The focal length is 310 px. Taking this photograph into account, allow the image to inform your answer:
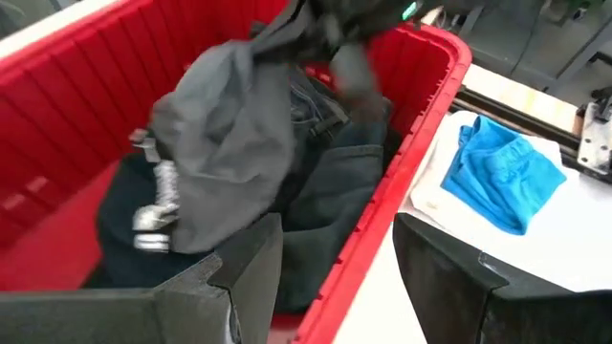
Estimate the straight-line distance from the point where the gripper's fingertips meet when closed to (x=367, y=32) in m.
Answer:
0.17

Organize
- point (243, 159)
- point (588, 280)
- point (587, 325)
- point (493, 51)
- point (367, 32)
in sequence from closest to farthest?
point (587, 325) < point (367, 32) < point (243, 159) < point (588, 280) < point (493, 51)

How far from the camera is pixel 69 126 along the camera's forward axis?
39.6 centimetres

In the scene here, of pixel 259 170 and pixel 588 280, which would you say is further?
pixel 588 280

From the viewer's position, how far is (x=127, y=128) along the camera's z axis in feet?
1.56

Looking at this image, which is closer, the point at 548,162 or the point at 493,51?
the point at 548,162

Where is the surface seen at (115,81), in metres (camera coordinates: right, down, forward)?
(-0.269, -0.131, 0.427)

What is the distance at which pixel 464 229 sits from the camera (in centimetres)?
49.7

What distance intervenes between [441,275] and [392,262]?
0.44 meters

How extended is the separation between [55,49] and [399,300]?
0.55 metres

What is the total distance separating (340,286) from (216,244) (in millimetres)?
165

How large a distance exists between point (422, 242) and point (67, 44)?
0.45 metres

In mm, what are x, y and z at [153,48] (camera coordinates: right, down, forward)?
(-233, -191, 461)

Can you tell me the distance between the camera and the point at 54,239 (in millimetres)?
412

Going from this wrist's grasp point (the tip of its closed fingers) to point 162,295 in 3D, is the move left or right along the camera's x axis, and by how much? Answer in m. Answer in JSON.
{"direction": "left", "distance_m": 0.028}

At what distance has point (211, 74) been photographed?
269 mm

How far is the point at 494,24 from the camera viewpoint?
2188mm

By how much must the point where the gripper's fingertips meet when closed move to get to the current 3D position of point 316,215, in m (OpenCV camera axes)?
(-0.002, 0.026, 0.241)

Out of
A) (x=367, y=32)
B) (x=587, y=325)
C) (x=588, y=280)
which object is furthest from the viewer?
(x=588, y=280)

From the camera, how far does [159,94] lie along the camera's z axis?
1.660ft

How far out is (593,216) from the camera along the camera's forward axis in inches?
20.84

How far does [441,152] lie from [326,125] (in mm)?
222

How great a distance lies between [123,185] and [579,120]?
0.87m

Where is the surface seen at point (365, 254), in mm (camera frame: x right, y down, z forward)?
(45, 63, 245)

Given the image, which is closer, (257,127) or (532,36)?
(257,127)

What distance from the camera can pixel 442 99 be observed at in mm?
343

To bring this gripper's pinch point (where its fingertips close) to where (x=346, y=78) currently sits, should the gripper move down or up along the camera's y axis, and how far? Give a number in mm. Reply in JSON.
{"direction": "up", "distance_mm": 95}
